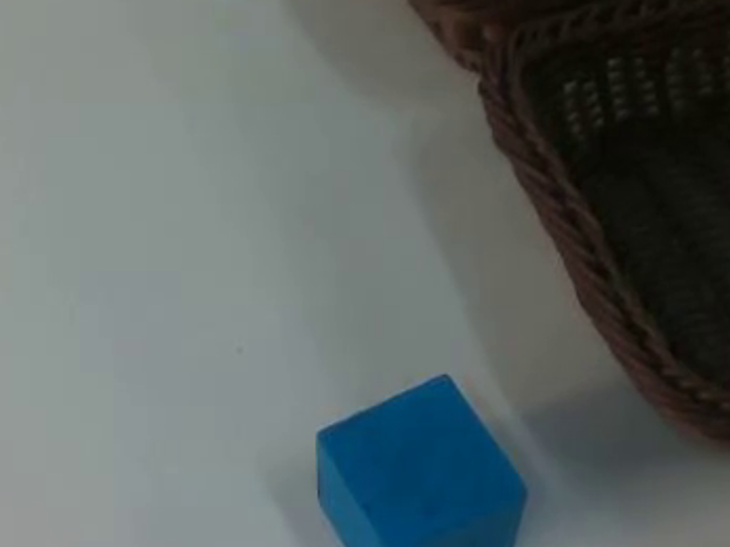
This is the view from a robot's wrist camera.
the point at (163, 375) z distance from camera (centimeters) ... 48.3
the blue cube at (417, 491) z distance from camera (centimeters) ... 40.0
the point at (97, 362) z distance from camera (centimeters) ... 48.5
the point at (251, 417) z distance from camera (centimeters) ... 47.2
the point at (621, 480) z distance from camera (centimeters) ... 46.0
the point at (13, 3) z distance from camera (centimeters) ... 60.6
